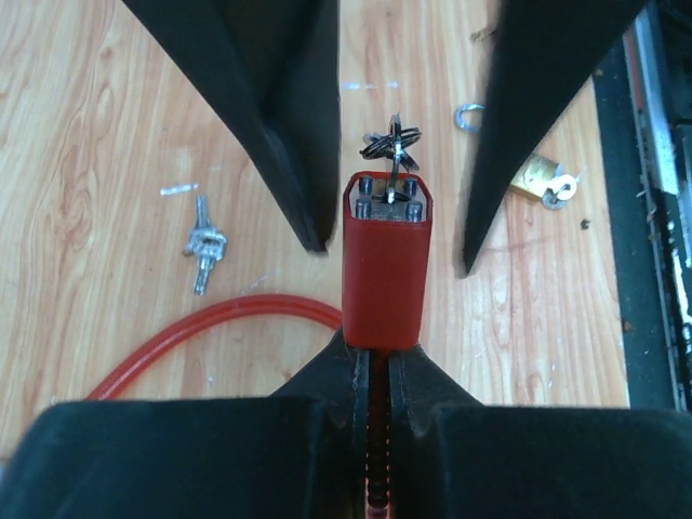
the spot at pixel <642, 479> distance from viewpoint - 29 mm
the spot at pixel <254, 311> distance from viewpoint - 298 mm
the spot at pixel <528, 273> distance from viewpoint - 293 mm
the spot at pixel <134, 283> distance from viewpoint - 318 mm
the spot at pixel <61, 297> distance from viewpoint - 320 mm
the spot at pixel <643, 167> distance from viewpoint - 318 mm
